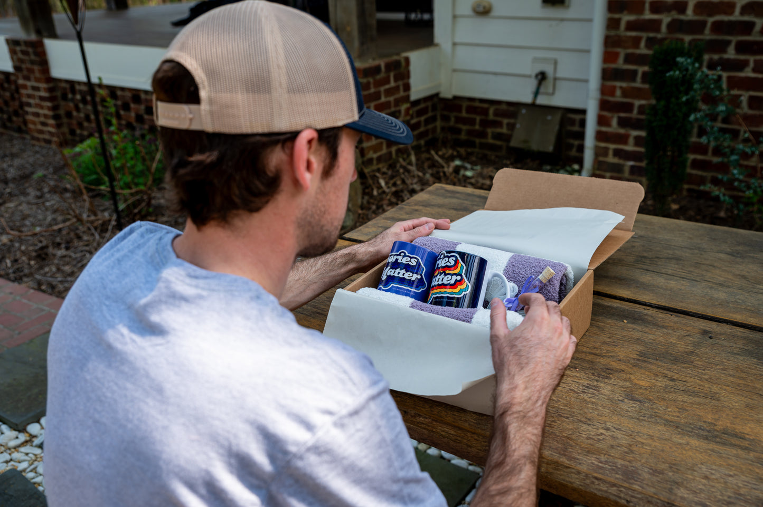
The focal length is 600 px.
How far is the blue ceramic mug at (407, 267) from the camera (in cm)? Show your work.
Endpoints: (416, 244), (402, 295)
Actual size ≈ 11.1 cm
Apparent size = sqrt((416 - 402)^2 + (295 - 244)^2) = 53 px
Depth = focal length * actual size / apparent size = 600 * 11.1 / 53 = 125.7 cm
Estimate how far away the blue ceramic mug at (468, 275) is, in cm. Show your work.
Endpoints: (430, 287), (509, 287)
Actual size ≈ 16.0 cm
Apparent size = 509 - 430 = 79 px
Depth = focal length * actual size / apparent size = 600 * 16.0 / 79 = 121.5 cm
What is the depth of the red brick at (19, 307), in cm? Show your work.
Endpoints: (0, 305), (33, 305)
Actual size ≈ 17.6 cm
Apparent size = 33 - 0 = 33 px
Depth = focal length * actual size / apparent size = 600 * 17.6 / 33 = 320.0 cm
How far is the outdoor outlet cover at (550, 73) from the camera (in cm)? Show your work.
Endpoints: (543, 57), (543, 94)
Actual size ≈ 25.3 cm
Apparent size = 94 - 57 = 37 px
Depth = focal length * actual size / apparent size = 600 * 25.3 / 37 = 410.3 cm
